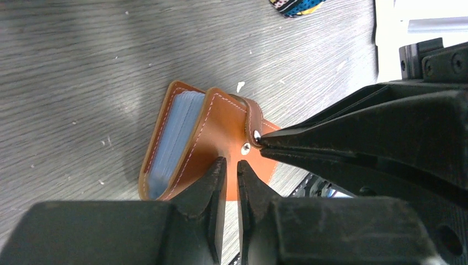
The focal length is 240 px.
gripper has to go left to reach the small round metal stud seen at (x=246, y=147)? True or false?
false
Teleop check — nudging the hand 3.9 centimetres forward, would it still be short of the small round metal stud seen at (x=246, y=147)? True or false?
false
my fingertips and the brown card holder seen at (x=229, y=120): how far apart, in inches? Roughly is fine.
1 inch, roughly.
